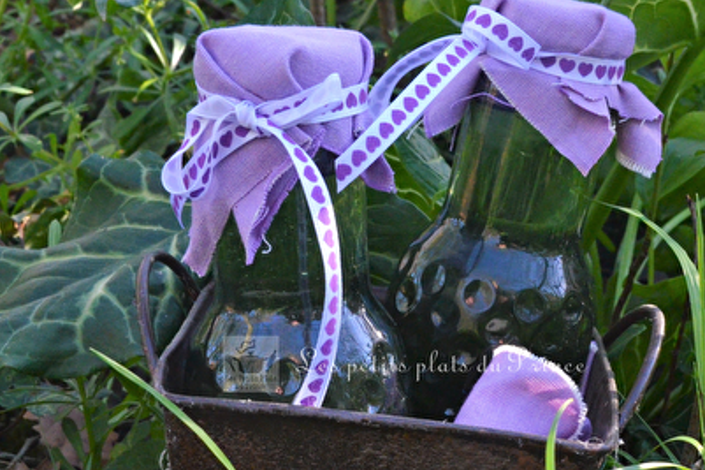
<question>Checking: how far is the lavender fabric cap located at <264, 155> from my camera right now in millimeters? Digits only.</question>
<answer>535</answer>
<question>Checking: how far is the ribbon bow located at <275, 122> from my camera right now in millimeters? Digits only.</question>
<answer>525</answer>
<question>Checking: how far is the dark glass bottle located at <494, 261> from my camera right now in millimeters? Digits only.</question>
<answer>586</answer>
<question>What does the lavender fabric cap located at <264, 155> measure across in millimeters? Digits only.</question>
<answer>78</answer>
<question>Is the width of the ribbon bow located at <275, 122> above 130 mm? Return a boolean.</question>
<answer>false</answer>
<question>Exceeds 31 mm in width: the dark glass bottle located at <494, 261>? Return a boolean.</question>
<answer>true</answer>
<question>Determine the length of the ribbon bow located at <275, 122>. I need it in millimeters. Digits only.</question>
<answer>116</answer>
<question>how far between the lavender fabric cap located at <264, 155> and the dark glass bottle located at <494, 261>
I need it in millimeters. Digits only.</question>
<answer>110</answer>
